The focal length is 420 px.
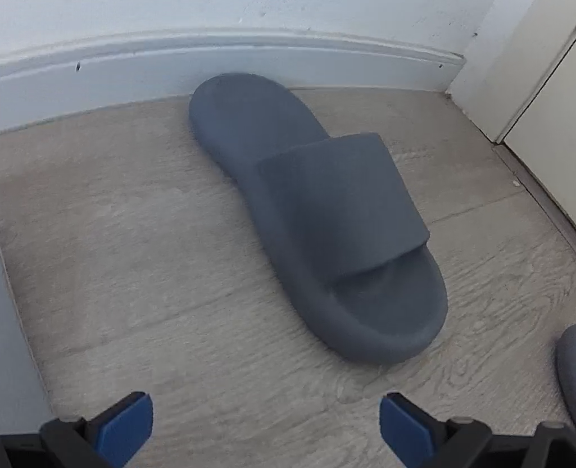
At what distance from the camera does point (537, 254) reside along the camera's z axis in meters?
0.404

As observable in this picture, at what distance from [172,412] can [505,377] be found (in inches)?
9.61

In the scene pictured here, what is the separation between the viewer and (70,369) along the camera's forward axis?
0.615ft

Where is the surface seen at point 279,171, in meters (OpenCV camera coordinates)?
(-0.005, -0.037, 0.251)

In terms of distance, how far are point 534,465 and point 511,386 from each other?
25.4 cm

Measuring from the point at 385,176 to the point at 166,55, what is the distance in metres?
0.200

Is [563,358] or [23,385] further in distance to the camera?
[563,358]

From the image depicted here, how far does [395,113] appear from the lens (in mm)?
468

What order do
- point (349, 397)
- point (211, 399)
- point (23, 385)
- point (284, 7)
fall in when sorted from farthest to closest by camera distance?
1. point (284, 7)
2. point (349, 397)
3. point (211, 399)
4. point (23, 385)

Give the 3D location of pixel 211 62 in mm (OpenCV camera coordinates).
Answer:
(-65, -151, 341)

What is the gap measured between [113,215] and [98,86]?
0.397 ft

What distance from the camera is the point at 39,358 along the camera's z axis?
185 mm

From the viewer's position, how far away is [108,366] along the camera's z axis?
196mm

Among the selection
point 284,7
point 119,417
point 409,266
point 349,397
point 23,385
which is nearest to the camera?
point 119,417

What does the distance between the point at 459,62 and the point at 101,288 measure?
0.544 metres

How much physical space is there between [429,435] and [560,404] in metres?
0.286

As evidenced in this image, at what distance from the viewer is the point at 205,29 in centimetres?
32.1

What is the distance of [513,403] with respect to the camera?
266 millimetres

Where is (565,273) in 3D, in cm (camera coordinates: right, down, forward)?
(31.7, 3.4, 40.4)

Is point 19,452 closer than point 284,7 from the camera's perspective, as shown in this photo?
Yes

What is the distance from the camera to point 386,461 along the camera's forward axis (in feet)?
0.690

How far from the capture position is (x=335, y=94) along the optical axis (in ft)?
1.463

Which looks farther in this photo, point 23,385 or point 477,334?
point 477,334
